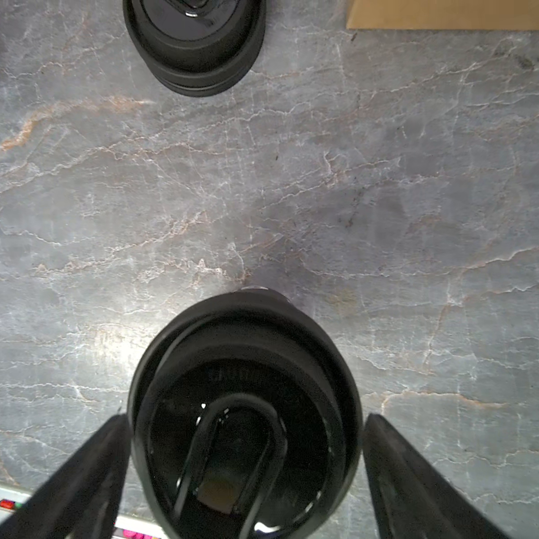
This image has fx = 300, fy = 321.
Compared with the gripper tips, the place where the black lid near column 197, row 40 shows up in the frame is higher.
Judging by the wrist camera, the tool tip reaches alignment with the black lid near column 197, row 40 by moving up.
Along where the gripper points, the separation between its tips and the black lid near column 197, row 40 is 15 centimetres.
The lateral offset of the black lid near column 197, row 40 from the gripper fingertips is 3 centimetres to the left.
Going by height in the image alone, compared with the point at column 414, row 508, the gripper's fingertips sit higher.
